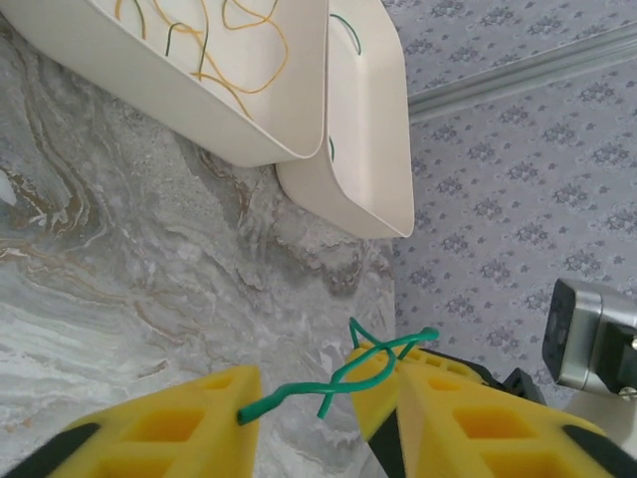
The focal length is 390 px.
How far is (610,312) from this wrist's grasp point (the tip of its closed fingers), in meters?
0.121

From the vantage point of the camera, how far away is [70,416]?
0.223 m

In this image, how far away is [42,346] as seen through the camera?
21.5 centimetres

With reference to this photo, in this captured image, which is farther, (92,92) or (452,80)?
(452,80)

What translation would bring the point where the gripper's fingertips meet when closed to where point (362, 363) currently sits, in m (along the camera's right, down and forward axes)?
(0.018, 0.026, 0.099)

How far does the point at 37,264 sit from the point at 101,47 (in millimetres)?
127

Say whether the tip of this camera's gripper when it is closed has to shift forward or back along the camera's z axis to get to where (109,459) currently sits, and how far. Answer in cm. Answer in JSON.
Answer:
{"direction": "back", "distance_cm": 3.5}

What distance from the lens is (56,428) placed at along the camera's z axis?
0.216 metres

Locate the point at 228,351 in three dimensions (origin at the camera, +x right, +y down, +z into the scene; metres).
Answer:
(-0.081, 0.096, 0.335)

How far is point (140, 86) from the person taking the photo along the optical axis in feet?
0.813

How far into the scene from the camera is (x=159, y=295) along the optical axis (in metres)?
0.285

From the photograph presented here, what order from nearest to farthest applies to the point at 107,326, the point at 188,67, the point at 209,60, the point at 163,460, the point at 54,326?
1. the point at 163,460
2. the point at 54,326
3. the point at 107,326
4. the point at 188,67
5. the point at 209,60

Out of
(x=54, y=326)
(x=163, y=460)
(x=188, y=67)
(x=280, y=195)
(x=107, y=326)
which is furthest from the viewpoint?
(x=280, y=195)

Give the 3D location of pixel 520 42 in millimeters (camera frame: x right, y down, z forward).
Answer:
(340, -341, 668)

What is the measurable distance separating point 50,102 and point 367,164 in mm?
465

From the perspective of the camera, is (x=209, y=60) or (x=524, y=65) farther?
(x=524, y=65)

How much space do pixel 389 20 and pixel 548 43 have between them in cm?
28.9

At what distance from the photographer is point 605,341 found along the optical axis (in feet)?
0.481

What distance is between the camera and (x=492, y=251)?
0.687 meters

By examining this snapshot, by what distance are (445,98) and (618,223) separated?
385 millimetres

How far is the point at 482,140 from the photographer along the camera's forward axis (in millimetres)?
747

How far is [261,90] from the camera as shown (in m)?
0.401

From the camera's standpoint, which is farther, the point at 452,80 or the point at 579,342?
the point at 452,80

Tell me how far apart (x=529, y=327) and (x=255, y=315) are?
0.479 metres

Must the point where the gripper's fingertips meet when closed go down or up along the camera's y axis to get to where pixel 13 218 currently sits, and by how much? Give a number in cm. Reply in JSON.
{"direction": "up", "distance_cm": 4.7}

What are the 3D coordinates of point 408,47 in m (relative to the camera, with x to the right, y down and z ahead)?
(0.150, -0.339, 0.685)

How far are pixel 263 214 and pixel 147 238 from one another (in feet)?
0.452
